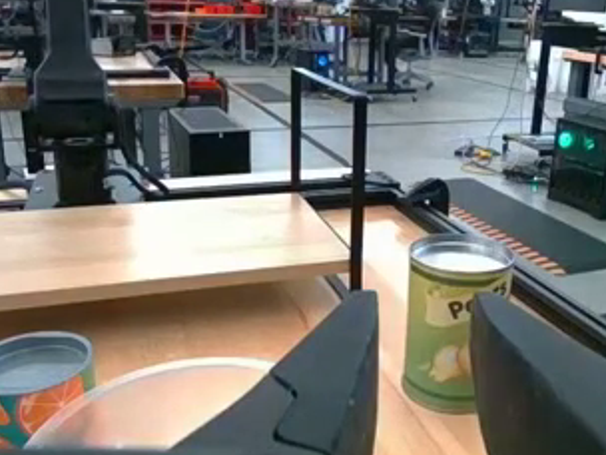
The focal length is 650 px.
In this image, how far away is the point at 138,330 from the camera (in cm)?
51.1

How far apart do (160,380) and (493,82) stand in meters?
5.470

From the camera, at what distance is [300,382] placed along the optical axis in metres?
0.072

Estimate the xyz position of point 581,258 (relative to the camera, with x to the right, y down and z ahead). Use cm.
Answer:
(142.2, 15.7, 316.1)

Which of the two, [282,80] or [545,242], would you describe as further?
[282,80]

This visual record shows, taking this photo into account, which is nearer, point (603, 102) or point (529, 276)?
point (529, 276)

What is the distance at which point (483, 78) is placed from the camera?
542.4 centimetres

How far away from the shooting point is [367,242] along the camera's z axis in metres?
0.691

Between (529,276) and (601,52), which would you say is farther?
(601,52)

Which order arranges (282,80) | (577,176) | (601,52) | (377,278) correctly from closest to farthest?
(377,278)
(601,52)
(577,176)
(282,80)

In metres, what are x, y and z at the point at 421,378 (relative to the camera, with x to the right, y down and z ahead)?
(0.078, 0.098, 0.417)

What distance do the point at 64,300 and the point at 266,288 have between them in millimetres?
169

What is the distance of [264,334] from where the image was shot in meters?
0.505

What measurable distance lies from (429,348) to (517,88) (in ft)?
16.976

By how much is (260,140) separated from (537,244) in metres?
1.765

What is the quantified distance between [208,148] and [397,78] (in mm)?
3124

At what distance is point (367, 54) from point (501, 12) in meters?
1.167

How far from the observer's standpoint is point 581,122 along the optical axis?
395.8 centimetres

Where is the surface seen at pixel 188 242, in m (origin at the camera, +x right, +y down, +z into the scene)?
(-0.098, 0.013, 0.572)

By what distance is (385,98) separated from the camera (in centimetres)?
540.5

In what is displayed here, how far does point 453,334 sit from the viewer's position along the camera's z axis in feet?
1.300

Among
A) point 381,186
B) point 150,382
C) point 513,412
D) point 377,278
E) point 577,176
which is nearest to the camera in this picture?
point 513,412

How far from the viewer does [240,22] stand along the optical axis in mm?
4983
